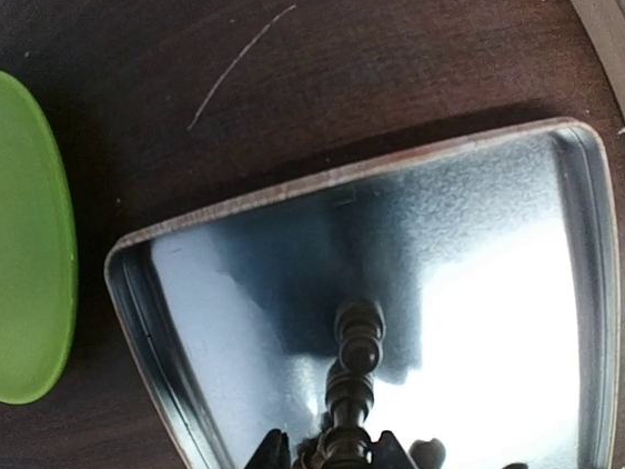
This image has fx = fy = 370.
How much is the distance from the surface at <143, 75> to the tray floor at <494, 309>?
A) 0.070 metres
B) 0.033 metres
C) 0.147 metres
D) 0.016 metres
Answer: C) 0.147 metres
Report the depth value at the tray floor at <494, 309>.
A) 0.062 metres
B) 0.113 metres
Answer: B) 0.113 metres
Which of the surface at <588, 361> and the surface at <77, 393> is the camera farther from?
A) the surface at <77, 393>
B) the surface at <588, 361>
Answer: A) the surface at <77, 393>
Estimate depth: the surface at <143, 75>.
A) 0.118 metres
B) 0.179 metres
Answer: A) 0.118 metres
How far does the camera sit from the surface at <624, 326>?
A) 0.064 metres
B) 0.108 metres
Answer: B) 0.108 metres
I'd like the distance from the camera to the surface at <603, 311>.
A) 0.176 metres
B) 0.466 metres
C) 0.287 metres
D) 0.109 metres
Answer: D) 0.109 metres
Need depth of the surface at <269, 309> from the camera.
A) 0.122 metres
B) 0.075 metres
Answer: A) 0.122 metres
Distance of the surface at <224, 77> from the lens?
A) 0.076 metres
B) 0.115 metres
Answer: B) 0.115 metres
